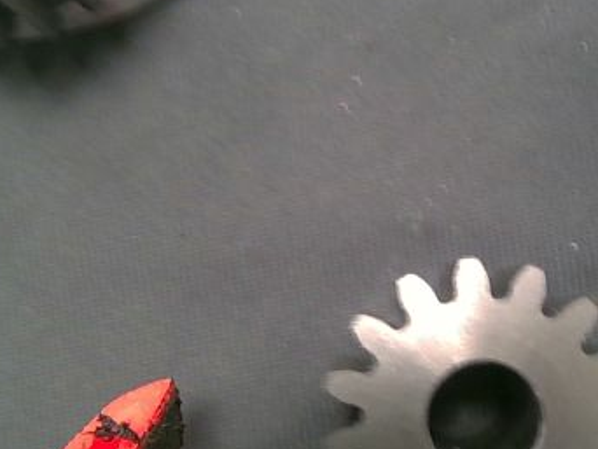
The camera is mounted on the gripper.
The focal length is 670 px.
From the viewpoint of this photo, the smaller gear at 486,421 is one hundred five millimetres away.
Between point 205,186 and point 182,383, the distance is thirty-three millimetres.
From the lens, point 359,37 is about one hundred fourteen millimetres away.
The range from the camera to point 182,383 is one hundred thirteen millimetres.
Point 65,355 sits one hundred fifteen millimetres from the camera.
The distance between the camera and point 205,186 comes out to one hundred fifteen millimetres.
